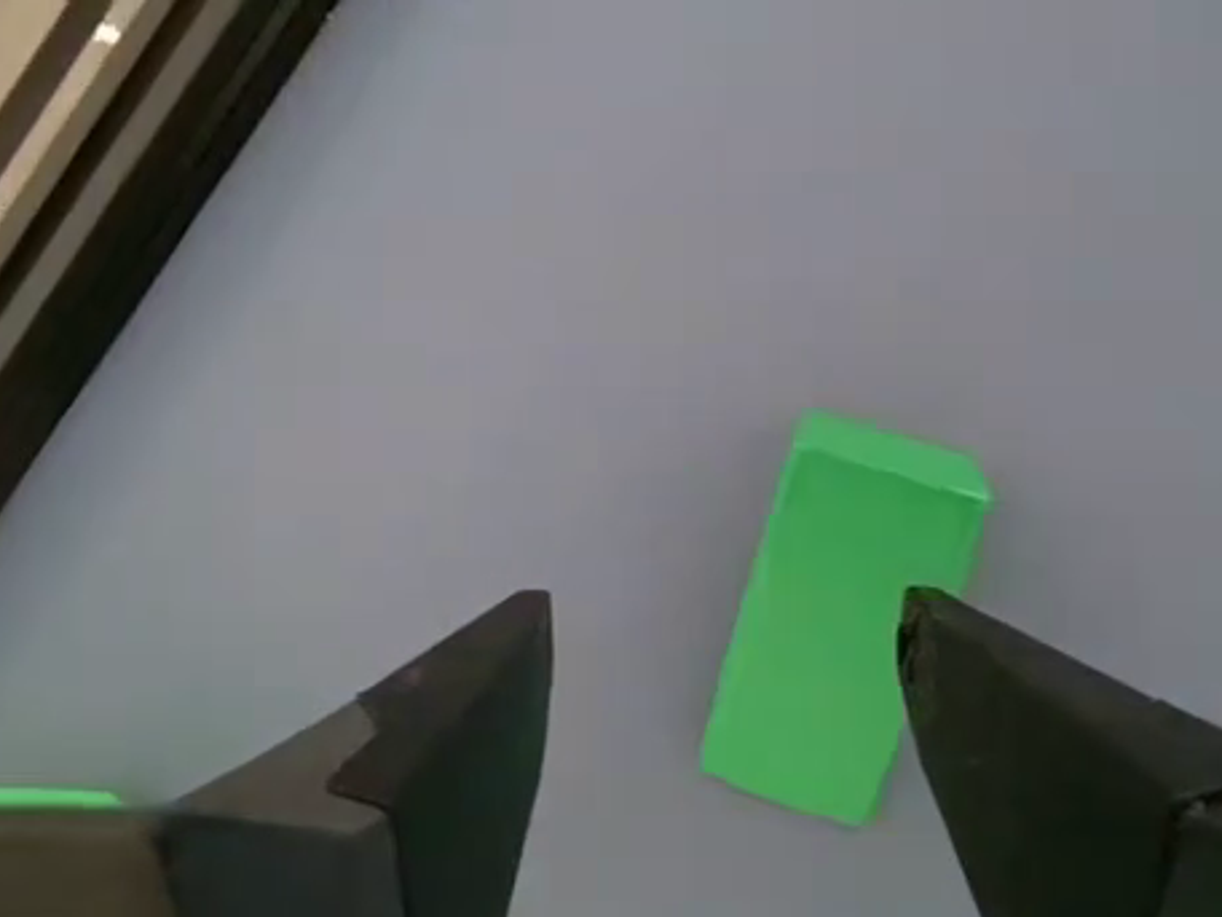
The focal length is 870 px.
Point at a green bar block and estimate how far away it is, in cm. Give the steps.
Pixel: (842, 618)
Edge pixels: (786, 804), (905, 434)
Apparent size = sqrt((905 - 786)^2 + (804 - 434)^2) = 389 px
Physical size: about 6.1 cm
Depth = focal length * physical size / apparent size = 870 * 6.1 / 389 = 13.6 cm
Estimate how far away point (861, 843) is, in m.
0.134
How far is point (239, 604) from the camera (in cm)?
15.4
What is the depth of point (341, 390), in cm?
15.7
